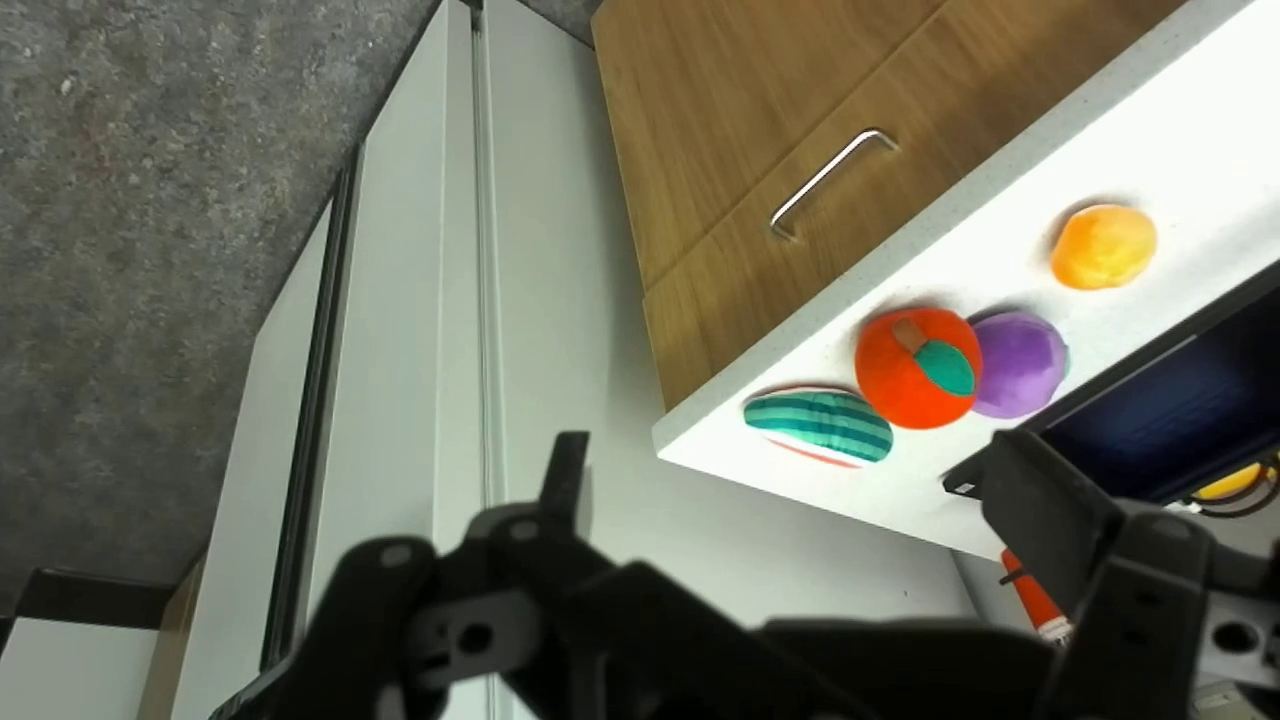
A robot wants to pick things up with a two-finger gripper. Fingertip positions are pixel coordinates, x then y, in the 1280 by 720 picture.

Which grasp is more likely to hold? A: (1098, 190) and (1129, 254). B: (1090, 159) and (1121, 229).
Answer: A

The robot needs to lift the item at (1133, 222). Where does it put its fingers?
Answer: [[1025, 274], [1174, 211]]

